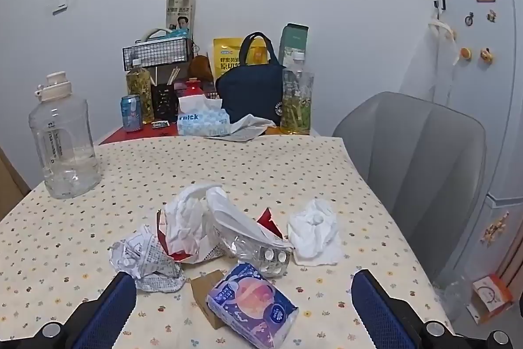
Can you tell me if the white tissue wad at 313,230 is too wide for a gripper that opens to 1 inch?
yes
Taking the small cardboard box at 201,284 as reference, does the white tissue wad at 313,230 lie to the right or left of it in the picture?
right
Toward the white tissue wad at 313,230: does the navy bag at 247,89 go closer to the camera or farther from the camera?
closer
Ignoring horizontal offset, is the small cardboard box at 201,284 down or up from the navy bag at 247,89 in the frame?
down
